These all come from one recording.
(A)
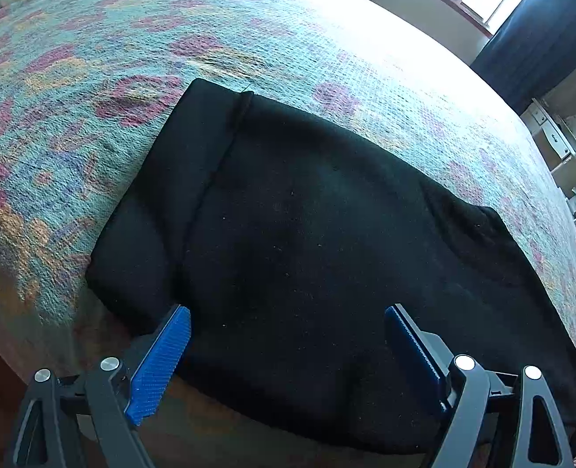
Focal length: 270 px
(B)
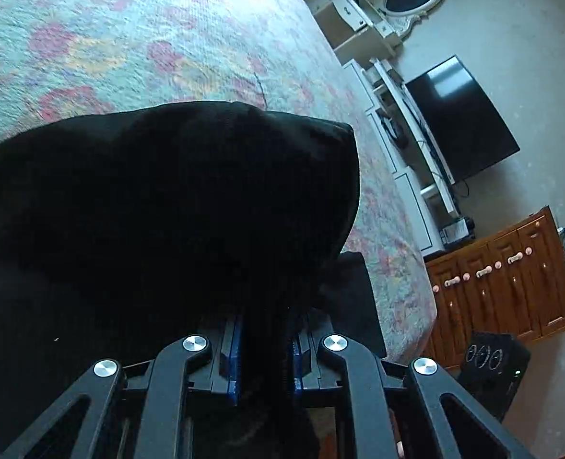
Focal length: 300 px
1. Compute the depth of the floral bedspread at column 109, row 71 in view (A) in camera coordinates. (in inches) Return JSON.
{"result_in": 8.3}
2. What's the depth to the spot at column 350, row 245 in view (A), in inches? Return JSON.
{"result_in": 6.7}
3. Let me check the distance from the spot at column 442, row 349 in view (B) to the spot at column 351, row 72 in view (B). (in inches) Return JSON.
{"result_in": 81.3}
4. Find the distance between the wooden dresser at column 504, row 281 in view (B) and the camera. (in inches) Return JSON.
{"result_in": 47.1}
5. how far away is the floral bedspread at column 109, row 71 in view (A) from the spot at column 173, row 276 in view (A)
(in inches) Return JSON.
{"result_in": 10.2}
